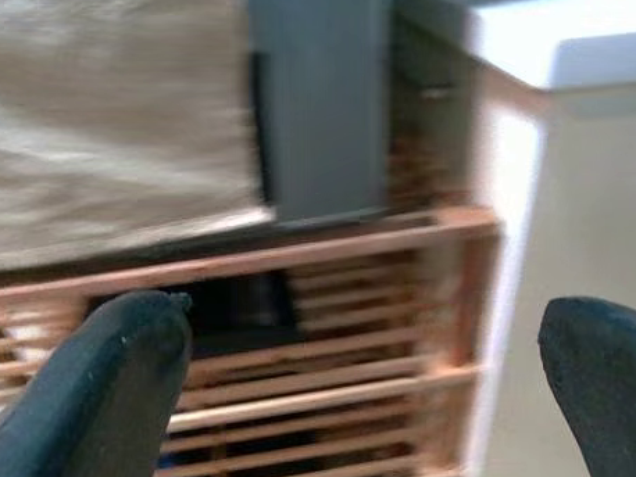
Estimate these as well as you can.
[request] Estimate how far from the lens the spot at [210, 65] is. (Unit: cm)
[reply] I'd estimate 37.1 centimeters.
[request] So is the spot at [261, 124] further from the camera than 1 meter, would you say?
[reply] No.
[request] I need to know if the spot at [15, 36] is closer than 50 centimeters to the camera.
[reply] Yes.
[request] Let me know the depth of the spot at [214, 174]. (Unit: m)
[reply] About 0.412 meters.
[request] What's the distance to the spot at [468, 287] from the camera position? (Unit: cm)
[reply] Roughly 53.4 centimeters from the viewpoint.
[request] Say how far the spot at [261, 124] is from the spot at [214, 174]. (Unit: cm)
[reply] About 5.0 centimeters, straight-line.
